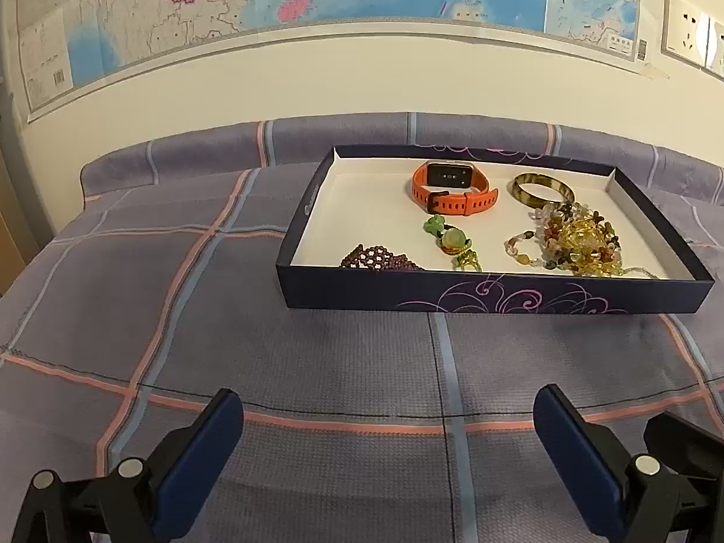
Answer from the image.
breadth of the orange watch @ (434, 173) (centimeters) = 7.1
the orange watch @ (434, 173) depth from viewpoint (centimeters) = 30.9
